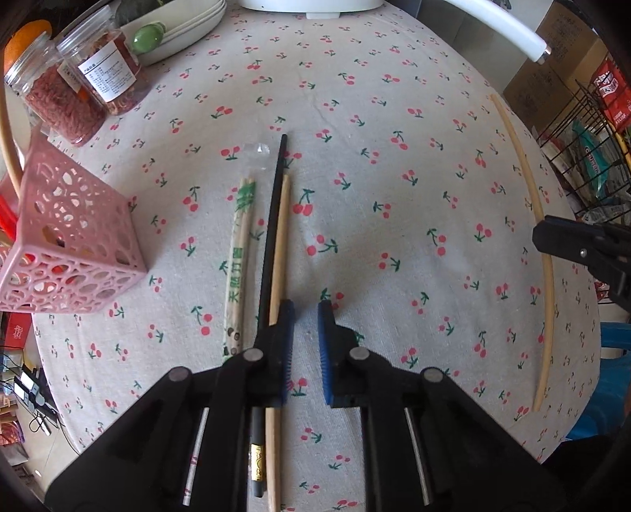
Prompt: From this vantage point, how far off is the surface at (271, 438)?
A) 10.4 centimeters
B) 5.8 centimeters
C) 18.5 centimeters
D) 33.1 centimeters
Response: A

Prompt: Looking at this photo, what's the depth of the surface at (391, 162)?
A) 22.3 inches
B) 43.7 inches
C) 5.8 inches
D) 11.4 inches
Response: C

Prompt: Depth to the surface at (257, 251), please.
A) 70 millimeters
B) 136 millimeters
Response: B

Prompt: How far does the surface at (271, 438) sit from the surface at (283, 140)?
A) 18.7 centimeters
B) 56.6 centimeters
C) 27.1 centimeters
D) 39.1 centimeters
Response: A

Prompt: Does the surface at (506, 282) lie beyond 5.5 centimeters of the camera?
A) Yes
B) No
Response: A

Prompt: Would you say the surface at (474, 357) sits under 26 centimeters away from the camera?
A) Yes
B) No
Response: A

